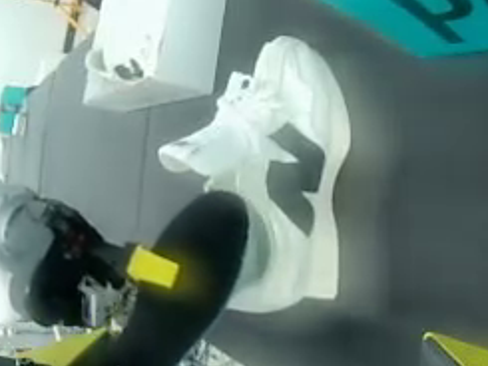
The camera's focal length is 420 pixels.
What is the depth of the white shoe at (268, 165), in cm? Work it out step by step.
Real span ≈ 24.3 cm
Endpoints: (229, 81), (331, 297)
Span in the image = sqrt((331 - 229)^2 + (297 - 81)^2) = 239 px
Depth = focal length * real span / span in the image = 420 * 24.3 / 239 = 42.7 cm
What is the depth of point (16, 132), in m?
2.422
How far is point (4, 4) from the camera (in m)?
3.802
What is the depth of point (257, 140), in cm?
38.9
